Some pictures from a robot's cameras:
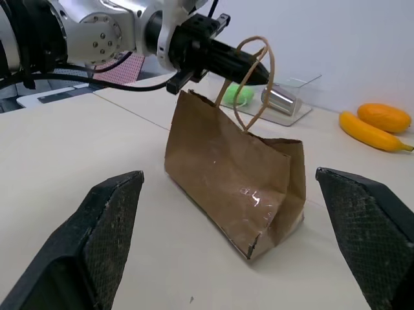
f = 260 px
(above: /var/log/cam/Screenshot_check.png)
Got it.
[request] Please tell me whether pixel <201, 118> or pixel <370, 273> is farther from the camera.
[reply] Pixel <201, 118> is further.
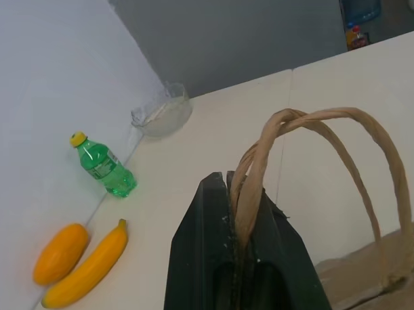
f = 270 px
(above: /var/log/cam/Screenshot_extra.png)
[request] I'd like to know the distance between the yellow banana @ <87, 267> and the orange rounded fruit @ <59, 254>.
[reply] Estimated: 7.5 centimeters.
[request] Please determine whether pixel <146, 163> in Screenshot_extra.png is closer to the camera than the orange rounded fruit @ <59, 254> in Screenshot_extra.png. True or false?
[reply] False
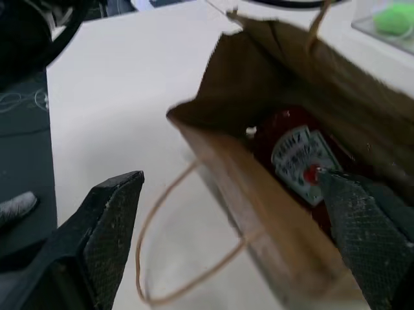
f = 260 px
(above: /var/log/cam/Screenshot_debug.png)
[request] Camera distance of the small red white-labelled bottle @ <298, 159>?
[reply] I'd estimate 22.1 centimeters.
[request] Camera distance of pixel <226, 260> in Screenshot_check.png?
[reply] Depth: 27.8 centimeters.
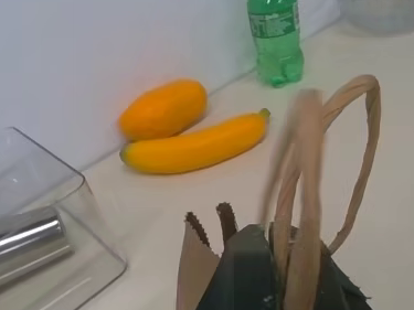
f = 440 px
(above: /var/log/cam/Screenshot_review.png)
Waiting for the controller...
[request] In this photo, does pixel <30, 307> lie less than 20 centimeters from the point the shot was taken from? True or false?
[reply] False
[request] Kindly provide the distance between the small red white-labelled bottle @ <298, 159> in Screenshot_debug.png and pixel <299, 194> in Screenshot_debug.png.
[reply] It's about 3.1 centimeters.
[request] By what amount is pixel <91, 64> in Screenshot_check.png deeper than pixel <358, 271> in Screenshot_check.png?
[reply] Around 19.7 centimeters, I think.
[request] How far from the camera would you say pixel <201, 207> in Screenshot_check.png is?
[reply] Approximately 34.7 centimeters.
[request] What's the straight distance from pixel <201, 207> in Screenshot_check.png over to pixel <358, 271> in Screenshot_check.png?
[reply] I'd say 27.9 centimeters.
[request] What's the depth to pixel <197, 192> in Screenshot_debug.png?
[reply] 25.6 centimeters, roughly.
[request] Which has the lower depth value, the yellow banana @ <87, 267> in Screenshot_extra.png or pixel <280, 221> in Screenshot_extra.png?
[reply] I'd say pixel <280, 221> in Screenshot_extra.png.
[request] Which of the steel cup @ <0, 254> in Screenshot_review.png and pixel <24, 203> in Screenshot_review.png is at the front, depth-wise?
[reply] It looks like the steel cup @ <0, 254> in Screenshot_review.png is nearer.
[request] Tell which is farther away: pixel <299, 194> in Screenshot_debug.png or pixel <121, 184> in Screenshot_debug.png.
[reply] I think pixel <299, 194> in Screenshot_debug.png.
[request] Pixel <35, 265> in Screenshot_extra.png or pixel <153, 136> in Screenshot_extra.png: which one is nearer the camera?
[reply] Pixel <35, 265> in Screenshot_extra.png is closest.
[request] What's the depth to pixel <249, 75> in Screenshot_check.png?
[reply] Looks like 26.8 centimeters.
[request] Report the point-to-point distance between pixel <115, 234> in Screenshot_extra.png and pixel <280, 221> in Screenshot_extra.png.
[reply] I'd say 42.5 centimeters.
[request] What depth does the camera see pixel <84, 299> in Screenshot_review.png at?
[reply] It's about 34.3 centimeters away.
